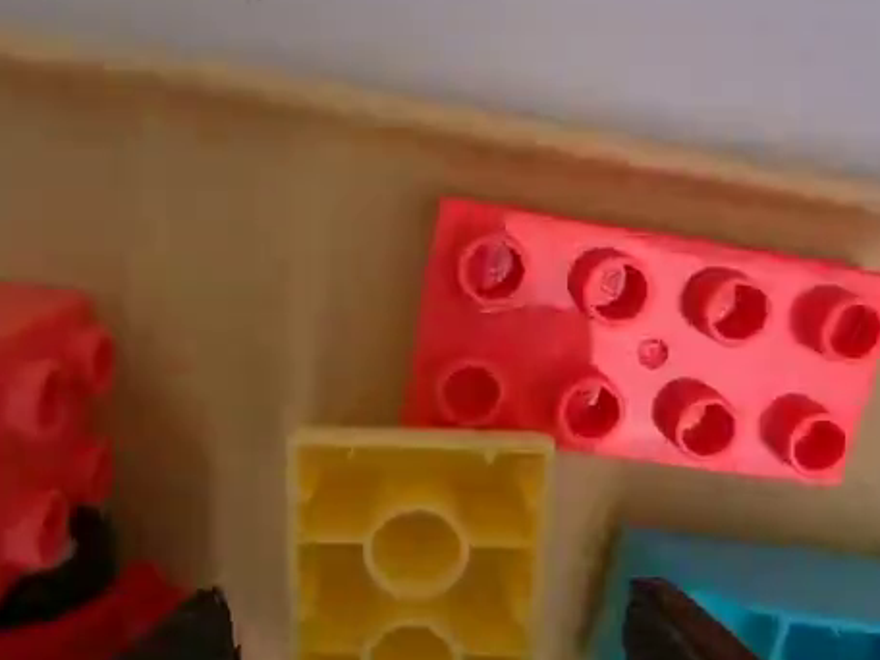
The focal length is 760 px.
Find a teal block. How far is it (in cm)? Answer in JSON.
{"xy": [819, 641], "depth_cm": 10.3}
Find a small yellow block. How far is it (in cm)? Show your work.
Pixel: (415, 603)
Edges: (294, 597), (535, 600)
Apparent size = √((535 - 294)² + (600 - 597)²) = 241 px
True size ≈ 3.1 cm
Distance = focal length × true size / apparent size = 760 × 3.1 / 241 = 9.8 cm
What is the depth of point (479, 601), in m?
0.10
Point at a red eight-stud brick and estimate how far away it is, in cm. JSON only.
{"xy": [649, 336], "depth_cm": 10.3}
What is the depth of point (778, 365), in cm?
10.5
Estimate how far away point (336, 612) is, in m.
0.10
